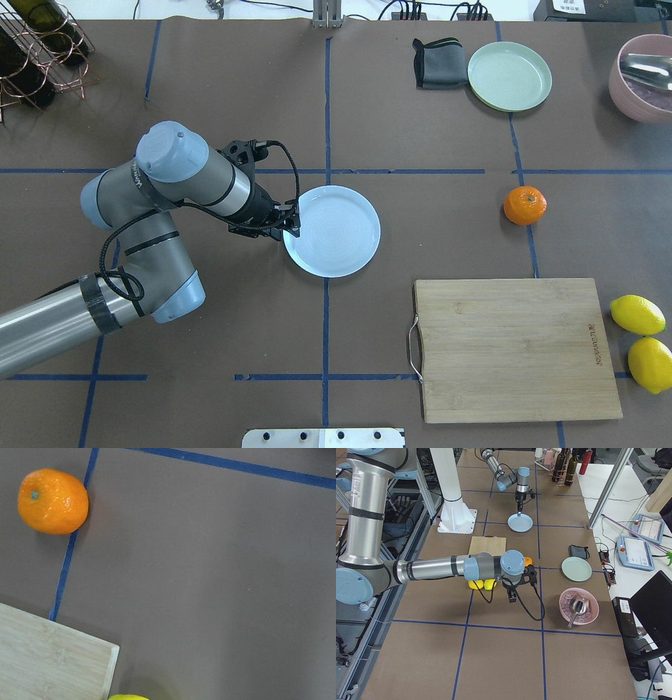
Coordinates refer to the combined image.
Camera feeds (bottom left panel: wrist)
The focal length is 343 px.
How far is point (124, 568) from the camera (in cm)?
40.3
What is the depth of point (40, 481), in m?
0.367
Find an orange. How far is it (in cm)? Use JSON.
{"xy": [53, 501], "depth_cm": 36.5}
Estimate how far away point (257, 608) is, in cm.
36.3
